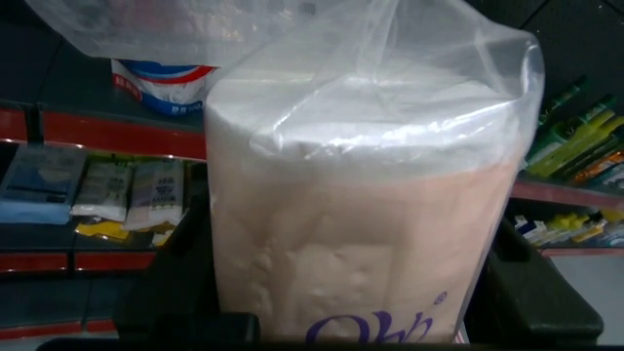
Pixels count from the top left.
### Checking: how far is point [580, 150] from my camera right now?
77.8 cm

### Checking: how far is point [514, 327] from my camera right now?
7.2 cm

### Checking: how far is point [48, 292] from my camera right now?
92.0 cm

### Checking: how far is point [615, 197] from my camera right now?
99.2 cm

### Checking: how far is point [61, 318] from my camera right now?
90.4 cm

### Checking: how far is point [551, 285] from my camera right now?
7.7 cm

